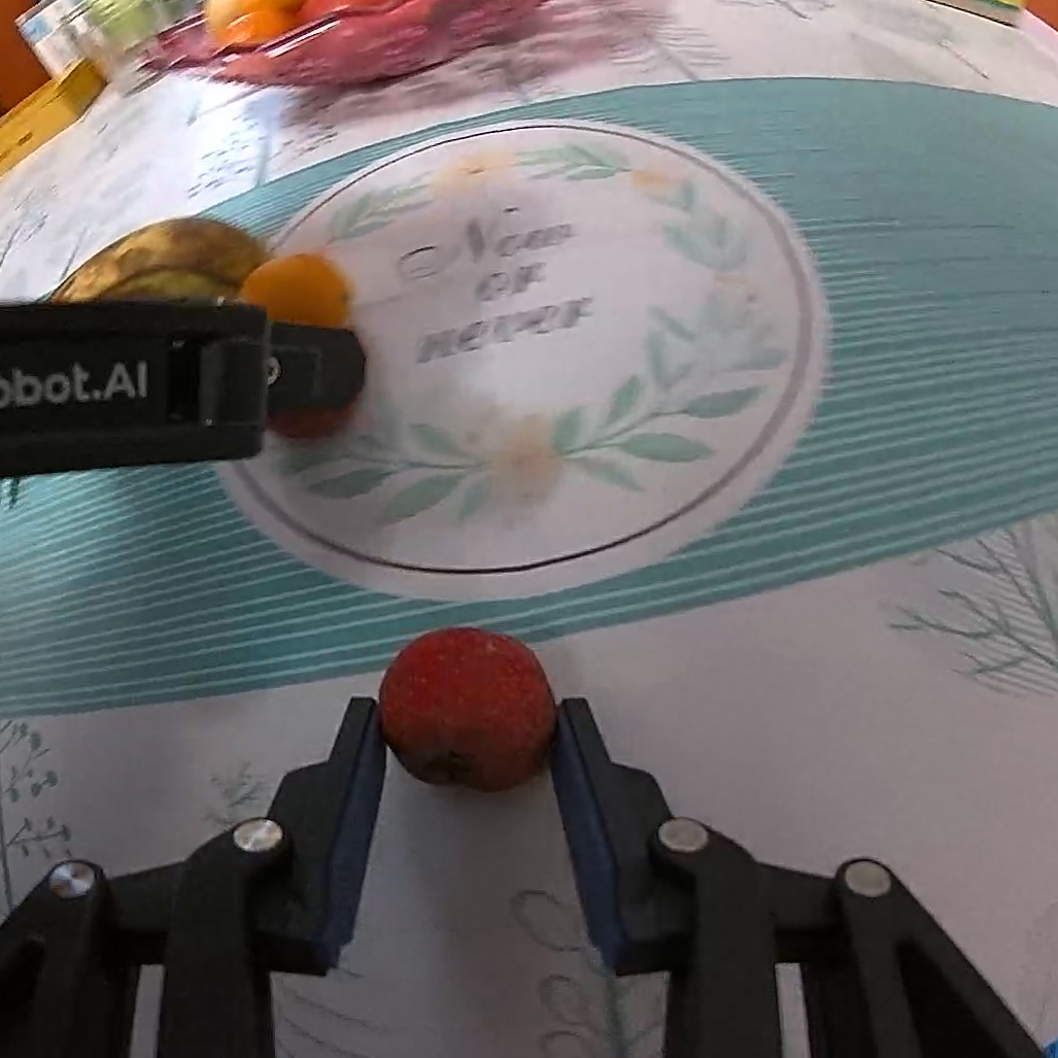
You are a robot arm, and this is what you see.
- Any idea how far the small orange fruit at (307,291) is from the bright red bumpy fruit at (467,709)?
[A] 132mm
[B] 239mm
- A
- Before I do anything, I need to know how wide the bright red bumpy fruit at (467,709) is.
[A] 8mm
[B] 32mm
[C] 16mm
[D] 63mm
- B
- I'm trying to figure out if the bright red bumpy fruit at (467,709) or the small orange fruit at (307,291) is closer to the camera. Which?
[A] the bright red bumpy fruit
[B] the small orange fruit
- A
